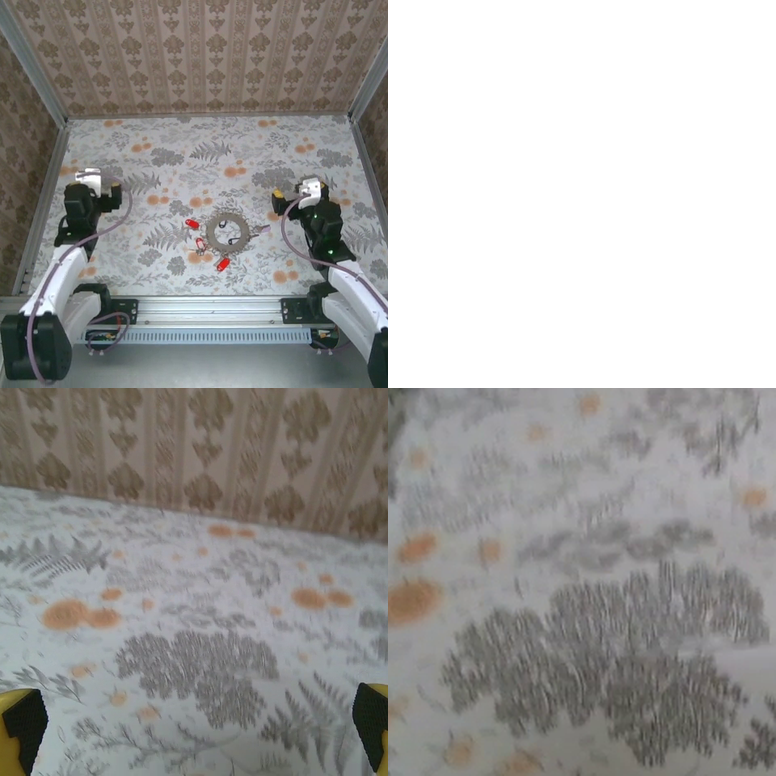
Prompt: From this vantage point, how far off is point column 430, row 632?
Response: 0.337 m

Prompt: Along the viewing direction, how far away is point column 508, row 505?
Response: 0.385 m

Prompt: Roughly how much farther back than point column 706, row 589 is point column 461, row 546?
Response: 0.060 m

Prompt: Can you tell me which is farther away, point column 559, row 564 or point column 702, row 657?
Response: point column 559, row 564

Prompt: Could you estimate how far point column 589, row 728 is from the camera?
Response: 0.280 m

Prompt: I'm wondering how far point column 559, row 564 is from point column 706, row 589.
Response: 0.081 m

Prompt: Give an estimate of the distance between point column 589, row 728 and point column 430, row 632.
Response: 0.105 m

